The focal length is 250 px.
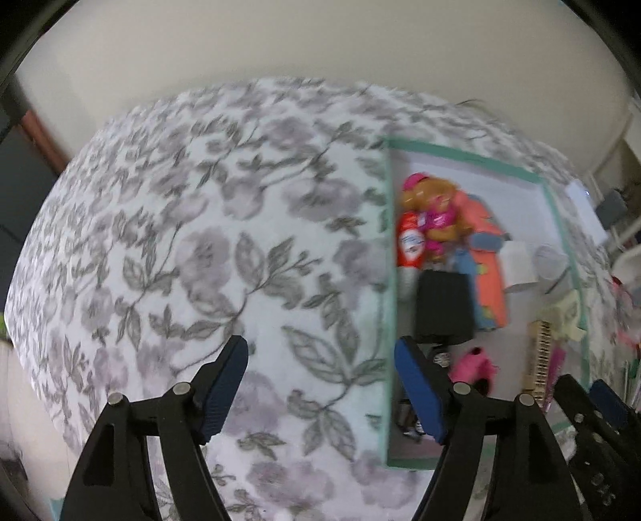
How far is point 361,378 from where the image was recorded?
16.9 centimetres

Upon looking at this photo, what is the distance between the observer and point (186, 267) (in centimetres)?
21.1

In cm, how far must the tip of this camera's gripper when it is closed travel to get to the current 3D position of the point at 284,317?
6.5

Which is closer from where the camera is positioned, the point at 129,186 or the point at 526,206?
the point at 526,206

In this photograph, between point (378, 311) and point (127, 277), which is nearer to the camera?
point (378, 311)

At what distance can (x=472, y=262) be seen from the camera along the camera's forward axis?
17.5 centimetres

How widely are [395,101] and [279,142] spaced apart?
8.02 inches

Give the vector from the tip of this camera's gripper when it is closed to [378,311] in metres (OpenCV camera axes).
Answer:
(0.047, -0.006, 0.057)

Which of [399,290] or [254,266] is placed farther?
[254,266]

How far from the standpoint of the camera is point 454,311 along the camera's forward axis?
0.153 meters

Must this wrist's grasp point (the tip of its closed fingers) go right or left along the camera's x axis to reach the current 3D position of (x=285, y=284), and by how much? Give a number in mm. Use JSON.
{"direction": "left", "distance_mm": 28}

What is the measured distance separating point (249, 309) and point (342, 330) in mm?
76

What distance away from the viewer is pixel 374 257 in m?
0.205

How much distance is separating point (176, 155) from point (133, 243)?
148 mm

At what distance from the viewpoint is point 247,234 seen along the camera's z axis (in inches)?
8.68

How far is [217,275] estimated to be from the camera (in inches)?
8.12

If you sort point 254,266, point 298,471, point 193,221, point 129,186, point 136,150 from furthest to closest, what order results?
point 136,150 → point 129,186 → point 193,221 → point 254,266 → point 298,471

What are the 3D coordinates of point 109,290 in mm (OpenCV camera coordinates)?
(-243, 18, 207)

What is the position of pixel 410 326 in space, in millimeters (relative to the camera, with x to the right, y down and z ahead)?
(70, 39, 177)

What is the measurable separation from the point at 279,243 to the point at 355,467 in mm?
198

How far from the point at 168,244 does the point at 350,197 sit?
0.636 feet

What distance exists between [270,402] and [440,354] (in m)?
0.125

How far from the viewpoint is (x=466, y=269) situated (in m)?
0.176

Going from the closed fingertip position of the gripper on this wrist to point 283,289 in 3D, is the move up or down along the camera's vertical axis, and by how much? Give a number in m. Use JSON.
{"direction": "up", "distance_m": 0.024}

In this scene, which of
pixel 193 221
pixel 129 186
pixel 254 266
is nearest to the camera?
pixel 254 266

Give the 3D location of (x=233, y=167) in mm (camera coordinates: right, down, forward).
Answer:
(-101, -127, 258)

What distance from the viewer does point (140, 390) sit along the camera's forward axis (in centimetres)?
16.6
